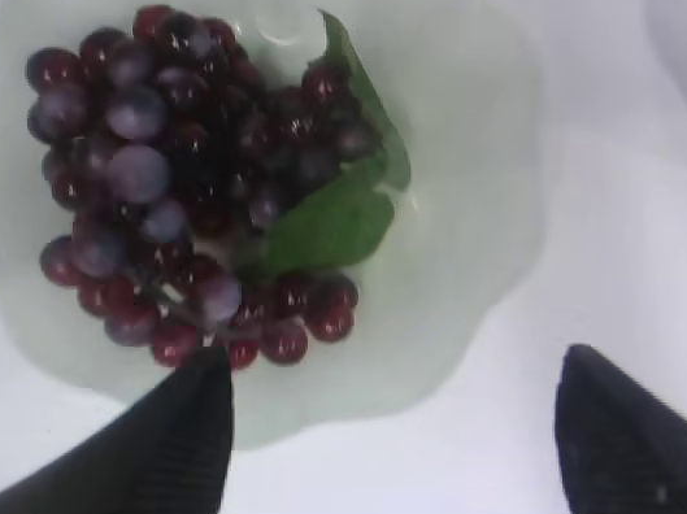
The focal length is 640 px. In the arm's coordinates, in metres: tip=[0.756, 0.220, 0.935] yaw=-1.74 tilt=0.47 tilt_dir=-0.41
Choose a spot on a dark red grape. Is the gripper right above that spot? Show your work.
Dark red grape: at (59, 268)
Where the gripper would land: (349, 331)
Error right in the image ≈ -0.097 m
Error up in the image ≈ 0.024 m
Image right, in the arm's axes = (cos(yaw), sin(yaw)) = (cos(-1.74), sin(-1.74)) = (-0.168, -0.986)
Image up, in the arm's axes = (-sin(yaw), cos(yaw)) = (0.986, -0.168)
Move = error right × image right + error up × image up = -0.097 × (-0.168, -0.986) + 0.024 × (0.986, -0.168) = (0.040, 0.092) m
Target = tip + move = (0.756, 0.220) + (0.040, 0.092) = (0.796, 0.312) m
Distance to move = √(0.040² + 0.092²) = 0.100 m
Lined up (within 0.02 m)? 0.100 ≥ 0.02, so no
